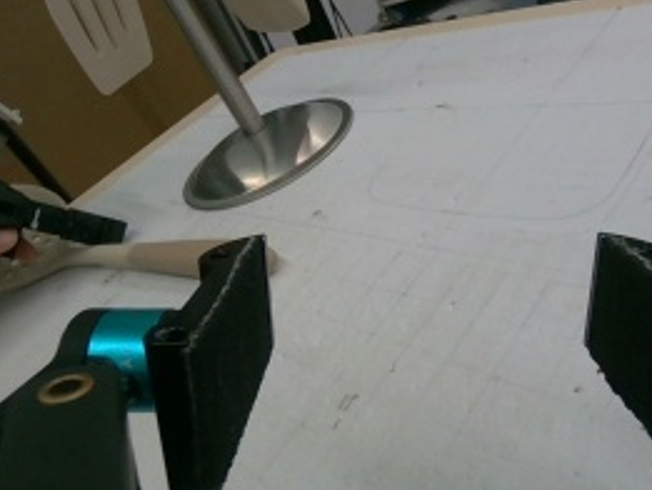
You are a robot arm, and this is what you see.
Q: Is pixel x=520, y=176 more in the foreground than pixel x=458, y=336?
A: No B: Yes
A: A
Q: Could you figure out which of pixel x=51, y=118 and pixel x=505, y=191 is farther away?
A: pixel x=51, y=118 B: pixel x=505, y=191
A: A
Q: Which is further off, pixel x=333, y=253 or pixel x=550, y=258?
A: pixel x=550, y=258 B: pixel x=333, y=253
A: B
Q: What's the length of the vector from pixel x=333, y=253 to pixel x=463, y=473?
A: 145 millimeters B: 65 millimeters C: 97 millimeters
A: A
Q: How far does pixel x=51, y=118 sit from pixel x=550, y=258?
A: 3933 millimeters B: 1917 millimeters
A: B
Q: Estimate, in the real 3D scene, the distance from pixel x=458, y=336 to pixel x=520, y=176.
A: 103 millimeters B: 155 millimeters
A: A
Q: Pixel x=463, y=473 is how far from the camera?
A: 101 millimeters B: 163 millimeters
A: B
